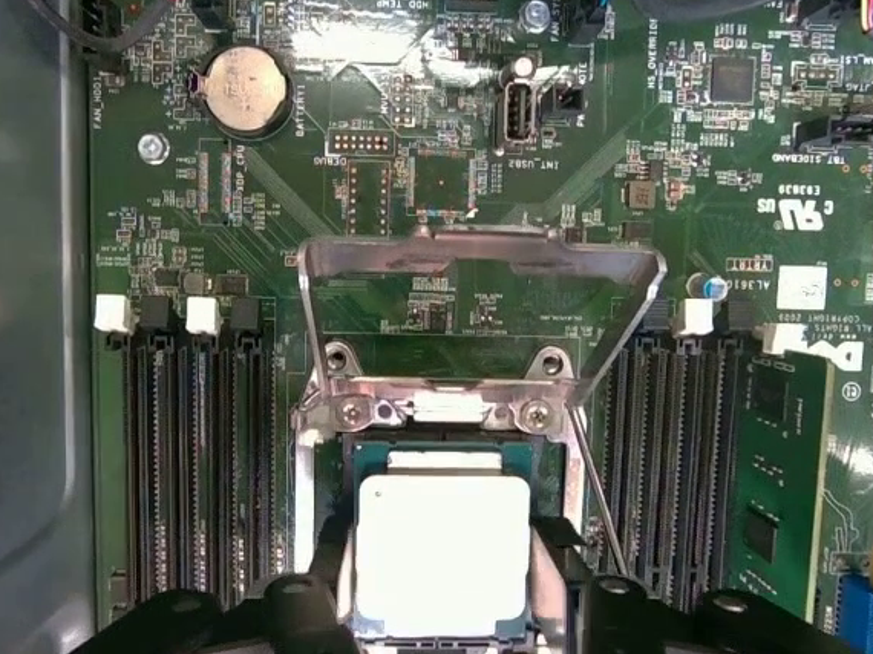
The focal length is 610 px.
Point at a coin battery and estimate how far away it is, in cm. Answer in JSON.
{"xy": [250, 91], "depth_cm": 14.8}
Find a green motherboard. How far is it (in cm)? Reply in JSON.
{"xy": [425, 216], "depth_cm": 15.7}
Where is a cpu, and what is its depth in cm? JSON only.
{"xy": [443, 550], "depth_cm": 15.2}
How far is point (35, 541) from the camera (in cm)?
13.9
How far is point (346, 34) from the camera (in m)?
0.153
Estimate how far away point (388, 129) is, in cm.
15.5
